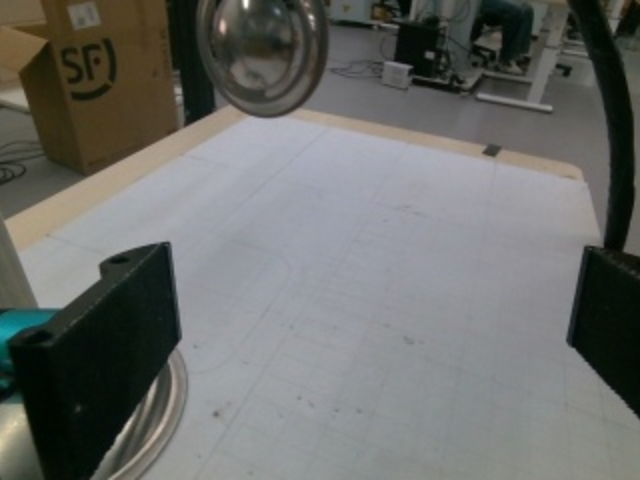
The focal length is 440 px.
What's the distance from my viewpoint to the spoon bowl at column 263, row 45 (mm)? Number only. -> 198
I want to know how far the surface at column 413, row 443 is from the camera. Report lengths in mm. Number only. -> 261
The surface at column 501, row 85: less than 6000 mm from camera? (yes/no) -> Yes.
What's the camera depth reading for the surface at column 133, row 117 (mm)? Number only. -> 1828
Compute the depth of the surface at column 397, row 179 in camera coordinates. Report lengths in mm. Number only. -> 549
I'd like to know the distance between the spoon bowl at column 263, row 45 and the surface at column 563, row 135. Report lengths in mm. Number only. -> 2991
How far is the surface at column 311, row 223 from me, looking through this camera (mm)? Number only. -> 452
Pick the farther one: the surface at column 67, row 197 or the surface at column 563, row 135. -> surface at column 563, row 135
